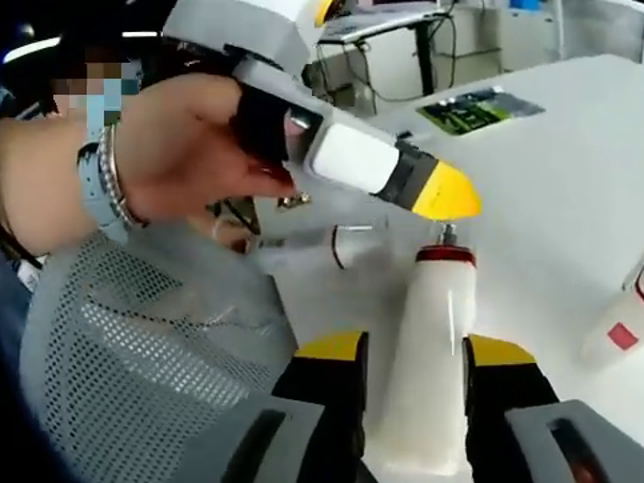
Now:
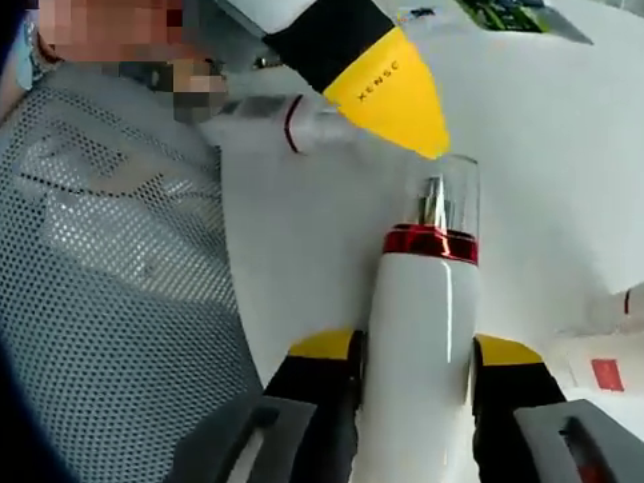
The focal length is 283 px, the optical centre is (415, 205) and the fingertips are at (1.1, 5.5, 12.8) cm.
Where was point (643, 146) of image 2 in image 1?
[610, 173]
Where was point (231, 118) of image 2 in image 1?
[283, 250]
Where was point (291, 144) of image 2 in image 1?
[338, 263]
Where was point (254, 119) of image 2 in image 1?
[303, 248]
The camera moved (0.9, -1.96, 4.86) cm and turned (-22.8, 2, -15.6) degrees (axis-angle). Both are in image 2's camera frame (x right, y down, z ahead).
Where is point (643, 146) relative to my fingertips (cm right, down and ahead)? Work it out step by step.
Match in image 1: (610, 173)
Lens distortion: too large to triangulate
Depth by eye: about 19.2 cm
Right of the camera: about 20.9 cm
Down from the camera: about -5.5 cm
From the fingertips = (right, down, depth) - fingertips = (20.9, -5.5, 19.2) - (1.1, 5.5, 12.8) = (19.8, -11.0, 6.4) cm
Would closing now pinch that exact spot? no
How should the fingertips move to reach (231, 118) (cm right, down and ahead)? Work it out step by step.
Match in image 1: (283, 250)
Lens distortion: too large to triangulate
Depth by eye: about 14.0 cm
Right of the camera: about -11.3 cm
Down from the camera: about -5.4 cm
From the fingertips = (right, down, depth) - fingertips = (-11.3, -5.4, 14.0) - (1.1, 5.5, 12.8) = (-12.4, -10.9, 1.2) cm
Would closing now pinch that exact spot? no
